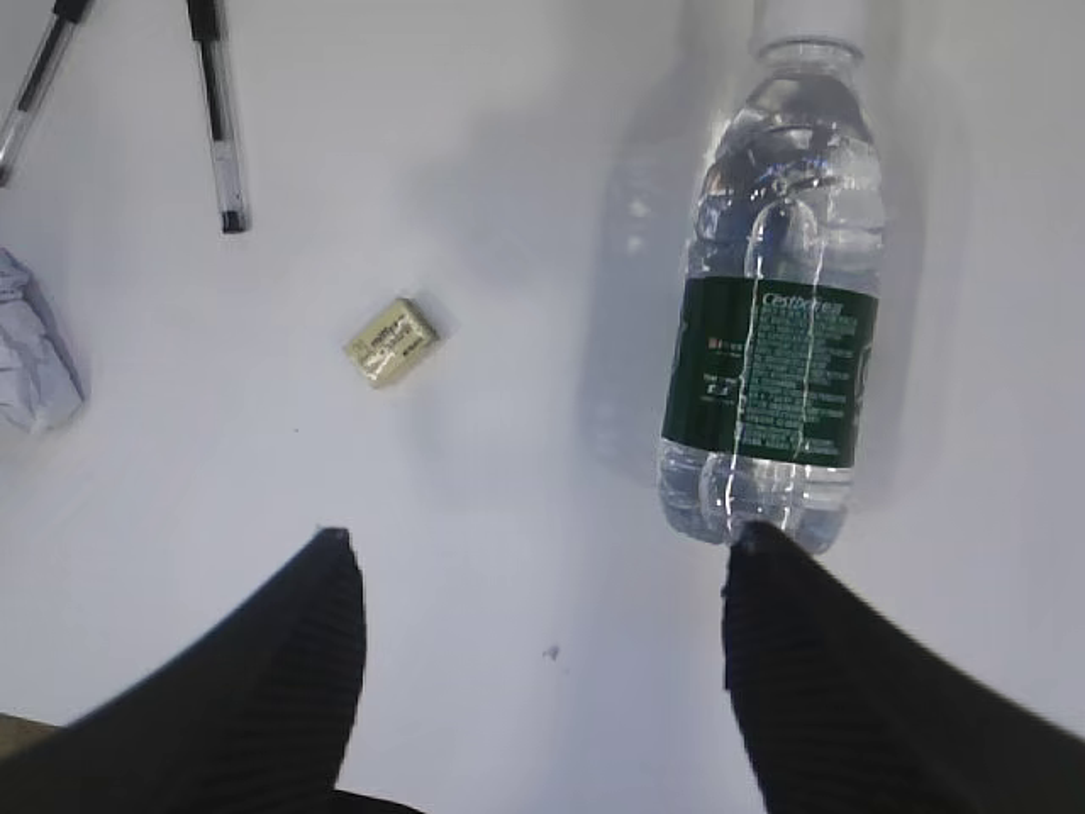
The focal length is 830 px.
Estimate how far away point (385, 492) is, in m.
0.34
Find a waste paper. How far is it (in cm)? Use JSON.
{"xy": [31, 346], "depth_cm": 36.2}
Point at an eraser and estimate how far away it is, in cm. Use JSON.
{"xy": [394, 343], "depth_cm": 32.6}
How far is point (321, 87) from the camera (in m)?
0.34
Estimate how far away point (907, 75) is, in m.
0.29
